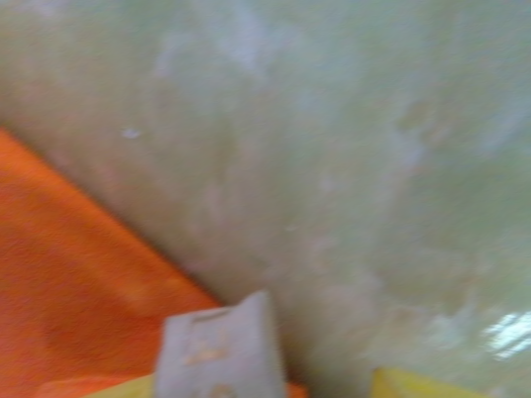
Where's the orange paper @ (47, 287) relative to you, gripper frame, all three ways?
6.2 cm to the left, 1.6 cm up, 2.1 cm forward

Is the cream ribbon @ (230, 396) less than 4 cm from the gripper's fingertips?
yes

